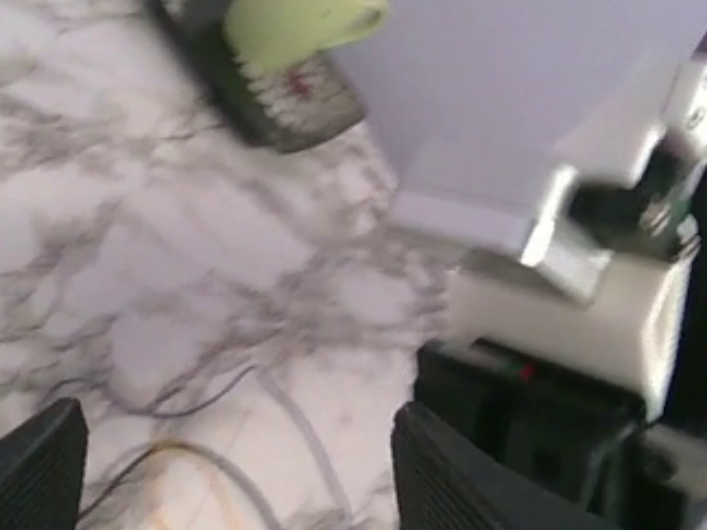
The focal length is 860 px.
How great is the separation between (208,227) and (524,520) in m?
0.470

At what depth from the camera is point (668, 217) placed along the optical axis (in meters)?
0.202

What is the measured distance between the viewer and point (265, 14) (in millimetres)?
651

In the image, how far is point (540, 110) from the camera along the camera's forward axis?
824 mm

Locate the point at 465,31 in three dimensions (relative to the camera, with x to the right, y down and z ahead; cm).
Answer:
(10.6, -22.4, 85.3)

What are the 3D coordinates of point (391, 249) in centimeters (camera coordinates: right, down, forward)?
(3.0, -1.2, 73.2)

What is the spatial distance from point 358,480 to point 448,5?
0.514 m

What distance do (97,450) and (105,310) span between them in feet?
0.266

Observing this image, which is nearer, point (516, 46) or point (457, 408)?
point (457, 408)

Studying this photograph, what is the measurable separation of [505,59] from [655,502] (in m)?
0.668

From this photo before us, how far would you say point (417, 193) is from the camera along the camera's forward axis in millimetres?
202

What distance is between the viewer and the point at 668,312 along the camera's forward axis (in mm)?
212

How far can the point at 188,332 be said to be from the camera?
48.1cm

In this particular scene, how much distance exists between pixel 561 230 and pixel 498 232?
0.015 metres

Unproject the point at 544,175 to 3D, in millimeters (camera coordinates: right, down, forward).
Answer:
(40, -19, 189)

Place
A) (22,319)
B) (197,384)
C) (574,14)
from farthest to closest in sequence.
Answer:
(574,14)
(197,384)
(22,319)

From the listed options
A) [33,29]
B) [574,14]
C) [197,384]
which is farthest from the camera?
[574,14]

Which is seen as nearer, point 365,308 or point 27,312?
point 27,312

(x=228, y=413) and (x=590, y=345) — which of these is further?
(x=228, y=413)

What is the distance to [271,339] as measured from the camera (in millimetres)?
539

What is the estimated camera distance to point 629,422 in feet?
0.683

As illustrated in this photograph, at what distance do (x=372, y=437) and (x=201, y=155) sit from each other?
222 mm

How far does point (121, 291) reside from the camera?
1.488ft
